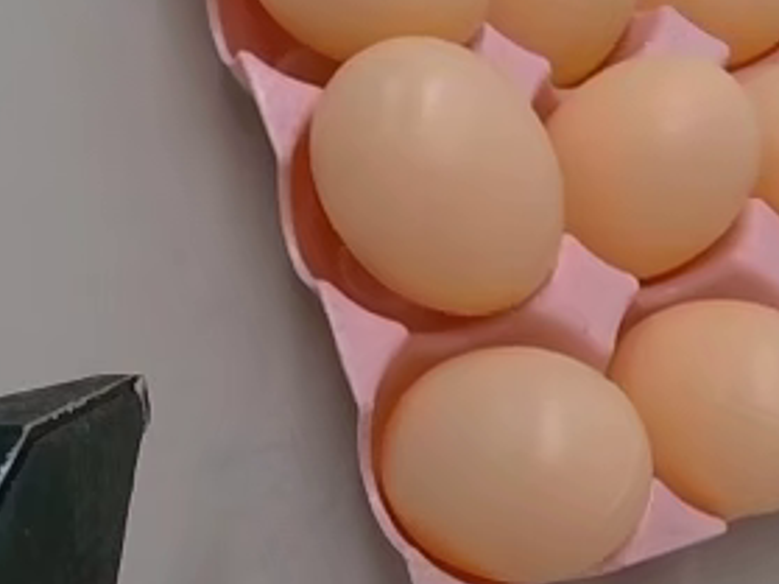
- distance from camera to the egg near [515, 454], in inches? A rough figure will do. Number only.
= 7
